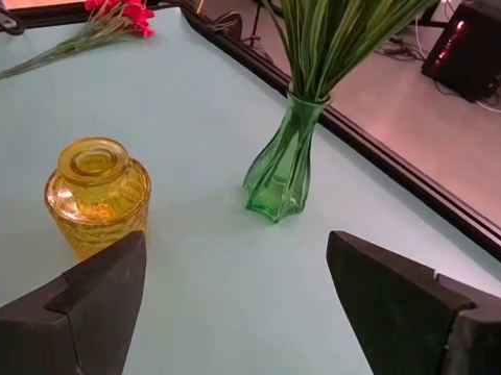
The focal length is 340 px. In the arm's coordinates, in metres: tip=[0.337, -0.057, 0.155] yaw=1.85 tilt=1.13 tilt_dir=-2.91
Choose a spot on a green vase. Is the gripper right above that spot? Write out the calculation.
Green vase: at (280, 172)
Going straight down, the gripper lands: below the image
Gap right in the image ~ 0.059 m
Gap up in the image ~ 0.154 m
Image right, in the arm's axes = (cos(yaw), sin(yaw)) = (cos(1.85), sin(1.85)) = (-0.276, 0.961)
Image up, in the arm's axes = (-sin(yaw), cos(yaw)) = (-0.961, -0.276)
Move = gap right * image right + gap up * image up = 0.059 * (-0.276, 0.961) + 0.154 * (-0.961, -0.276) = (-0.164, 0.014) m
New position = tip + move = (0.337, -0.057) + (-0.164, 0.014) = (0.173, -0.043) m
Distance to move = sqrt((-0.164)**2 + 0.014**2) = 0.165 m
Lined up (within 0.02 m)? 0.165 >= 0.02, so no
